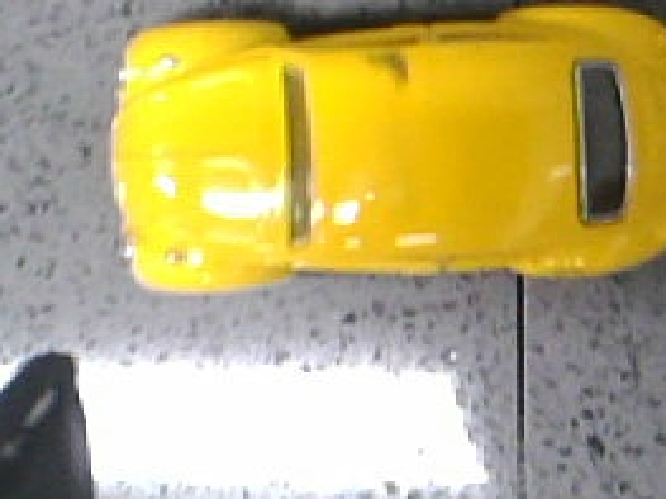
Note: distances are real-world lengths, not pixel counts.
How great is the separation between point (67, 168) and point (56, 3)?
3.2 cm

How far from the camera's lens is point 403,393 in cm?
24.0

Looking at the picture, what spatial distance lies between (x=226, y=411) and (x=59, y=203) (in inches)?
2.02

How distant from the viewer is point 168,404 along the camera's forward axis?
0.806 ft

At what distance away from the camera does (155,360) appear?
0.24 metres

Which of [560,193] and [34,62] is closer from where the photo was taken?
[560,193]

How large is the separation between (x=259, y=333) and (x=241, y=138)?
0.05 metres

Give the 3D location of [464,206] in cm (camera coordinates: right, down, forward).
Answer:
(2.1, -0.7, 20.1)

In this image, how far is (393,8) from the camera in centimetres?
23.4

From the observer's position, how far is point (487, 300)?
23.7cm

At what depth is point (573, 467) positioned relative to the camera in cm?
23.8

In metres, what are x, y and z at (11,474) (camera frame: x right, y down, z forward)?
(-0.024, 0.016, 0.096)

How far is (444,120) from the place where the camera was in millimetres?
199

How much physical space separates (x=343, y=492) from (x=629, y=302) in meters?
0.07

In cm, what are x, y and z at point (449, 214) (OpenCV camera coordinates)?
(1.9, -0.6, 20.1)

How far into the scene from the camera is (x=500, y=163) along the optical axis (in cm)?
20.0

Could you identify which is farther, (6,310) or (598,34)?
(6,310)

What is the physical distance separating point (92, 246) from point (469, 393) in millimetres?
77

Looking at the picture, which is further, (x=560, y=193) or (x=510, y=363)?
(x=510, y=363)

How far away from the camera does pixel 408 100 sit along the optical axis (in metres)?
0.20

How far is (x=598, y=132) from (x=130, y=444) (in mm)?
109
